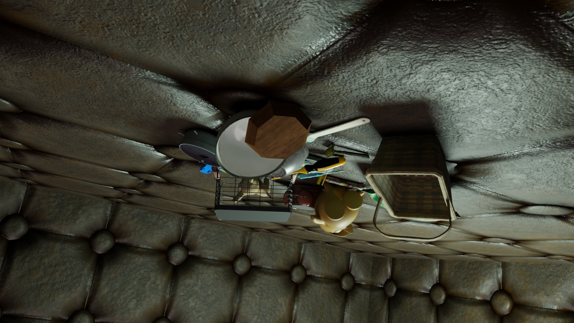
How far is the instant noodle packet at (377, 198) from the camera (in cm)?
114.1
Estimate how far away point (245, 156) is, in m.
0.807
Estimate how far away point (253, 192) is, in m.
1.110
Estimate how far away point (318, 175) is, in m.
1.075
